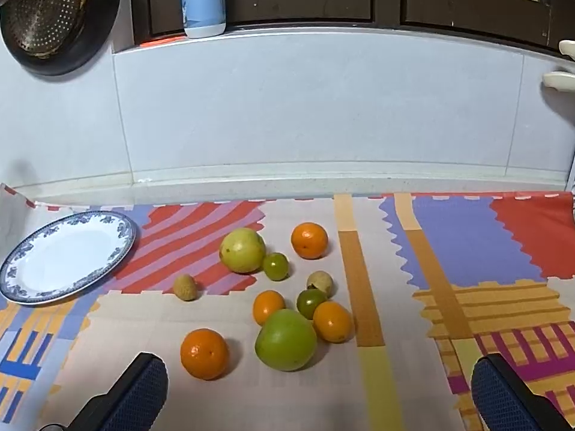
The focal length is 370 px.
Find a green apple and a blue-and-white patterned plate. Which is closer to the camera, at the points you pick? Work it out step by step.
Green apple: pixel (285, 340), depth: about 27.3 cm
Blue-and-white patterned plate: pixel (75, 251), depth: about 43.3 cm
Comparison: 27.3 < 43.3
Closer to the camera: green apple
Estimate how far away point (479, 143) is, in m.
0.507
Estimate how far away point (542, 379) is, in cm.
27.0
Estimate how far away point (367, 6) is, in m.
0.454
